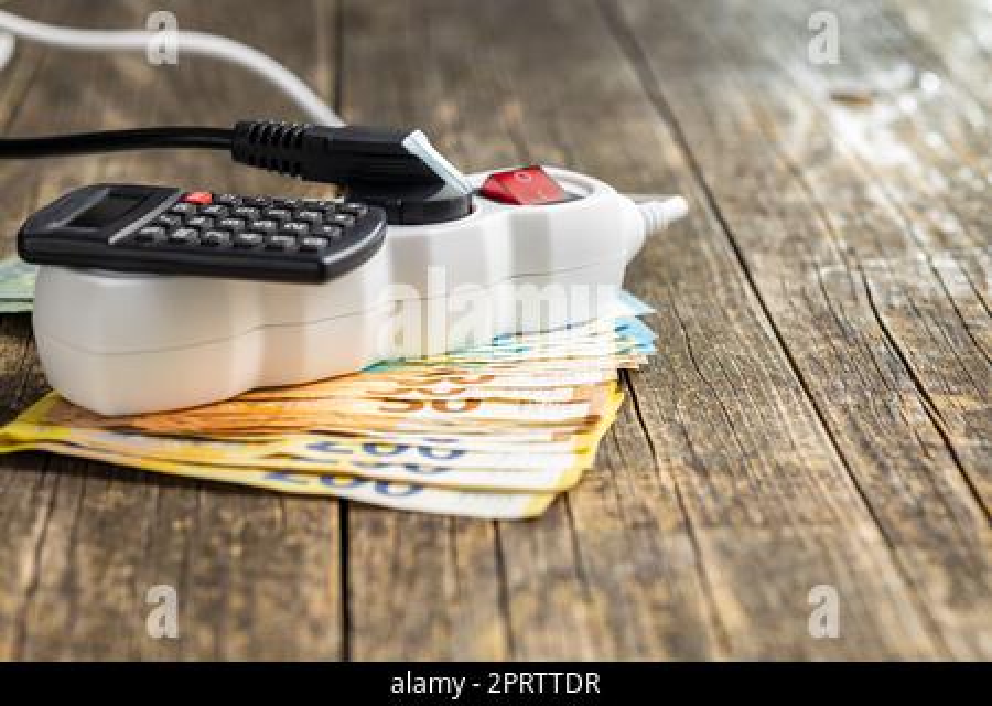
**Measure the black electrical plug at x=362, y=166 for me, longest side. Give it in cm. A rough figure will do. Just the number.**
8

**How far does the black plastic calculator at x=203, y=232 extend at its longest in cm? A rough figure will do. Just the number.**
11

